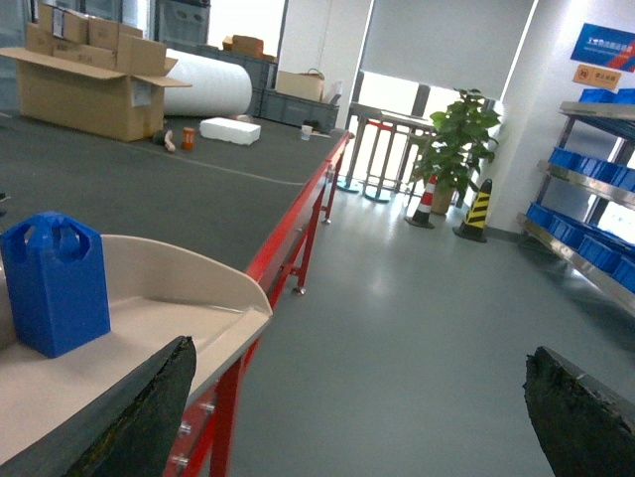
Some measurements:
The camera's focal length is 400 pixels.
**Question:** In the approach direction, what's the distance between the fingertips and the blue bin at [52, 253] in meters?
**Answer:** 0.143

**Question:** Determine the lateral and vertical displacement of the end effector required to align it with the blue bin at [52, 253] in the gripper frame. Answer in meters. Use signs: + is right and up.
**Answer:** (-0.190, -0.064)

